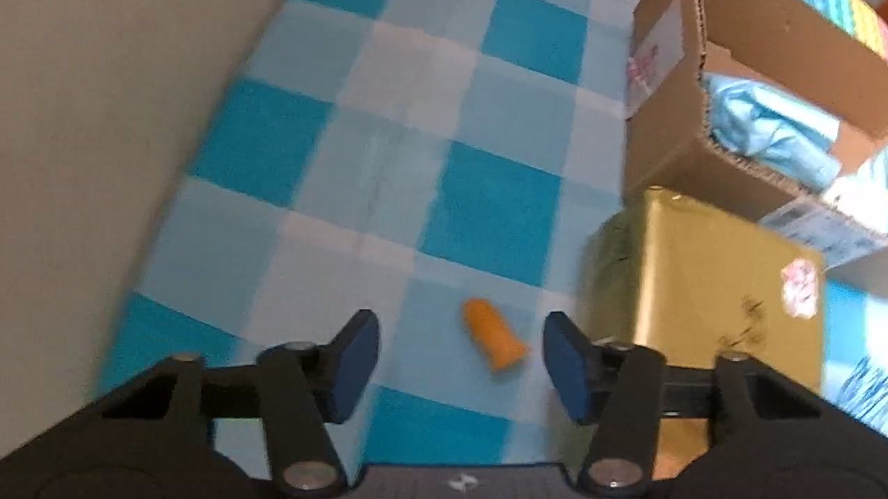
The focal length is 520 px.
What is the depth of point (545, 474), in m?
0.06
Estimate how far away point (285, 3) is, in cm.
25.6
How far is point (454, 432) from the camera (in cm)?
18.8
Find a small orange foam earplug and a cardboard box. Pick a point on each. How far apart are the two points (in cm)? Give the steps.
Small orange foam earplug: pixel (486, 323), depth: about 20.0 cm
Cardboard box: pixel (791, 44), depth: about 26.7 cm
Gap across the image: about 24.4 cm
Depth gap = 26.7 - 20.0 = 6.7 cm
Straight-line distance = sqrt(gap across the image^2 + depth gap^2) = sqrt(24.4^2 + 6.7^2) = 25.3 cm
